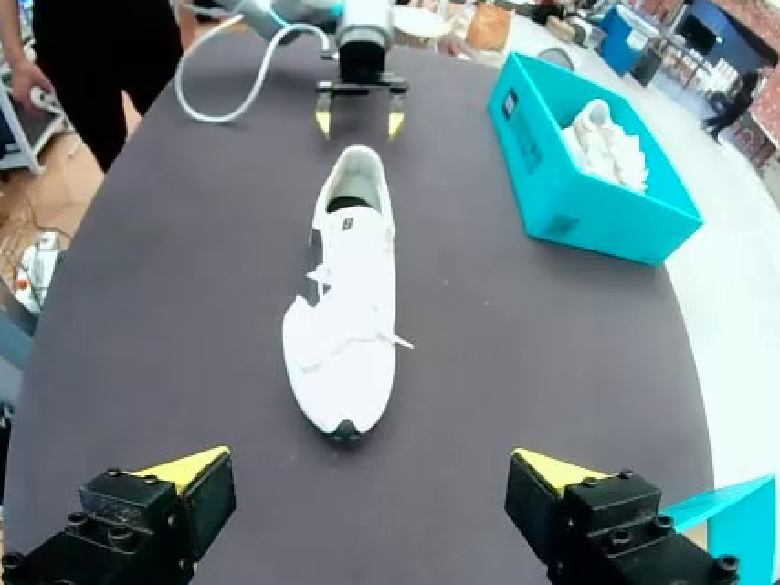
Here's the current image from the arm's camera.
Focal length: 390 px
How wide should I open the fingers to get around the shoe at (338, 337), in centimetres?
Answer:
roughly 10.2 centimetres
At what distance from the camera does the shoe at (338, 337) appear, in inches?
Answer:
roughly 13.0 inches
